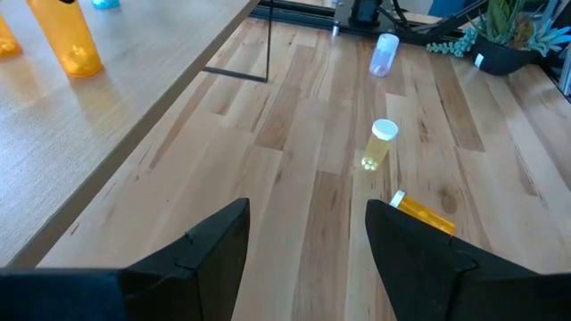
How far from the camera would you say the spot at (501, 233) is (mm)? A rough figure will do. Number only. 306
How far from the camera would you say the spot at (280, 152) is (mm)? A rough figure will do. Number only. 359
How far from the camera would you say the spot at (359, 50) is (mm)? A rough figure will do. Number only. 562
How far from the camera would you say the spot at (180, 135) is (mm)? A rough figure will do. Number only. 364
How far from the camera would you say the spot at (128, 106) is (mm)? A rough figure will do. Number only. 170
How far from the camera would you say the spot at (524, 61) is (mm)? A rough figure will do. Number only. 503
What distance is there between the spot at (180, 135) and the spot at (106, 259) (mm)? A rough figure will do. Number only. 165
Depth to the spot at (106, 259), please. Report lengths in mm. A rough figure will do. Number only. 254
